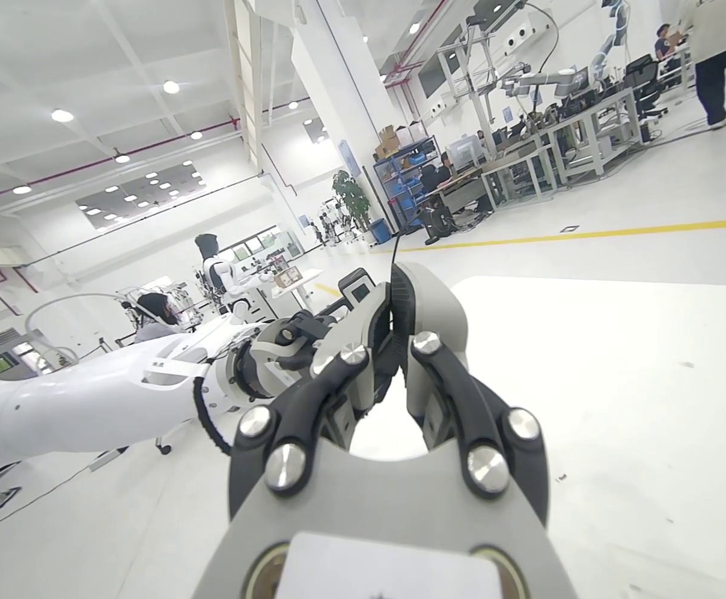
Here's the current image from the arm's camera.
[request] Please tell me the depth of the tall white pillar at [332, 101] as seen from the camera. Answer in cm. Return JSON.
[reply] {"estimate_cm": 396.8}
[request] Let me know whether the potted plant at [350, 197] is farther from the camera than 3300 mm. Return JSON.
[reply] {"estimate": true}
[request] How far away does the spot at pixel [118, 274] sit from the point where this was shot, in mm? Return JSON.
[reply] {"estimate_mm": 5731}
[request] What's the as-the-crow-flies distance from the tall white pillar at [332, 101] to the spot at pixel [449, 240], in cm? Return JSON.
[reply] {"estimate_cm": 282.4}
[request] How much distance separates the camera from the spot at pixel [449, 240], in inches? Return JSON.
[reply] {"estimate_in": 146.0}
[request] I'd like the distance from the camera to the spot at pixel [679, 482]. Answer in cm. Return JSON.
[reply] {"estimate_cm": 21.7}
